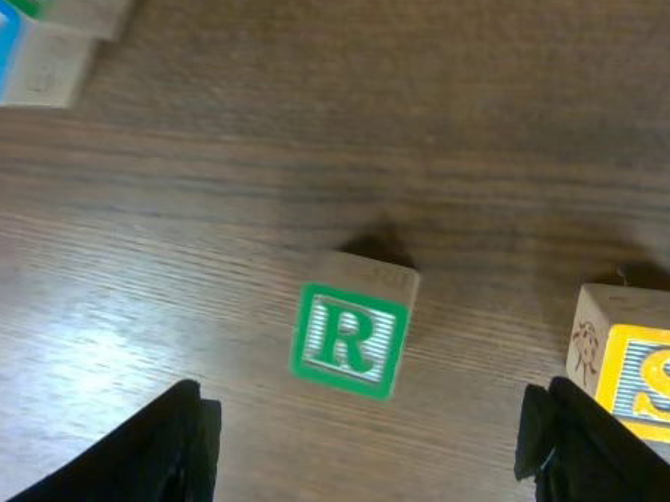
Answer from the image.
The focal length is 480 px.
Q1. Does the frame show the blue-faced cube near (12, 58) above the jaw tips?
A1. yes

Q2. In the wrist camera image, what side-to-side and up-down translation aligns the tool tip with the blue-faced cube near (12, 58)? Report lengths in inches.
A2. left 3.7 inches, up 2.4 inches

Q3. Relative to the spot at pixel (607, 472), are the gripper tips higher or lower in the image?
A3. higher

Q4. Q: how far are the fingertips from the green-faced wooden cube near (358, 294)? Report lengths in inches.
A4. 1.5 inches

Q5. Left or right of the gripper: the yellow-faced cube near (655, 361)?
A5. right

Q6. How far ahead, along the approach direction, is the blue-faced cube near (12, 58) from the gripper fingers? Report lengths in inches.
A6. 2.8 inches

